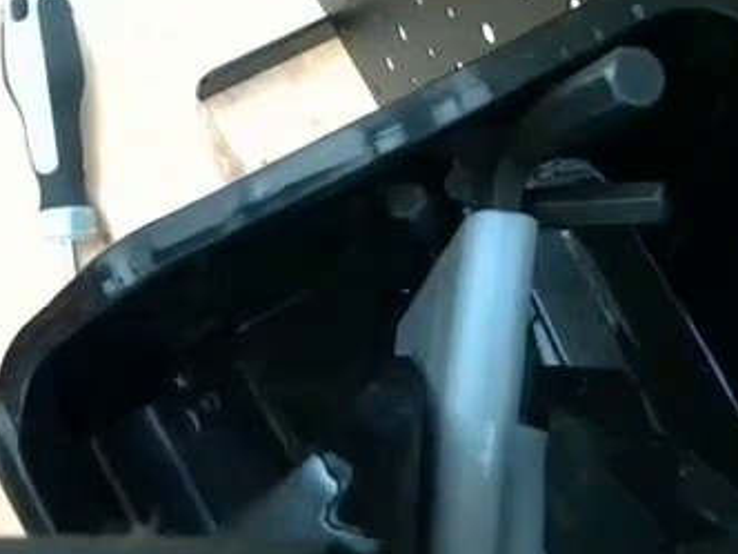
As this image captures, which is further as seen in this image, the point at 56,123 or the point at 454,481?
the point at 56,123

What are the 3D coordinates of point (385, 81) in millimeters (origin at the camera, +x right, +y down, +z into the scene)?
(7, -72, 263)

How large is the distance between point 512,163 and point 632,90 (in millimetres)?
20

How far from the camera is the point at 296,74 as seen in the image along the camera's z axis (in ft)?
0.946

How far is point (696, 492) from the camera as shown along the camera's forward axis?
0.064 meters

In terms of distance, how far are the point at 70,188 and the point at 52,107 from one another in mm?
29

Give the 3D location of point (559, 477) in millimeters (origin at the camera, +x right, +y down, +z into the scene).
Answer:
(22, 23, 83)

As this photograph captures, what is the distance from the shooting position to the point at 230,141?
0.285m

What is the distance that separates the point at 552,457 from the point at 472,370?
14 millimetres

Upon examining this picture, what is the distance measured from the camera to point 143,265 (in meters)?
0.100

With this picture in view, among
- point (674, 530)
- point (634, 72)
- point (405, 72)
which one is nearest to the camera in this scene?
point (674, 530)

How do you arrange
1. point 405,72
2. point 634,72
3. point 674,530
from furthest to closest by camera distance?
point 405,72, point 634,72, point 674,530

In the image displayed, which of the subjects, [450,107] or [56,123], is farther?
[56,123]

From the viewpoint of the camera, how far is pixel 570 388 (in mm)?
92

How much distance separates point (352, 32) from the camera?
270 mm

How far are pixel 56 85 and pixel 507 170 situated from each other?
216mm

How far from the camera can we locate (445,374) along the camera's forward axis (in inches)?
3.60

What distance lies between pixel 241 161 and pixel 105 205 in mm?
54

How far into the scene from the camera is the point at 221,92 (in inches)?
11.23

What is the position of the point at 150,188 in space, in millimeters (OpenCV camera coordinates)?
(-84, -34, 281)

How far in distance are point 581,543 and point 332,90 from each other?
24.0 cm

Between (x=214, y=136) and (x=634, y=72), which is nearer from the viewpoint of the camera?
(x=634, y=72)

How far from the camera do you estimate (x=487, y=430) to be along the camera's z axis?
0.087m
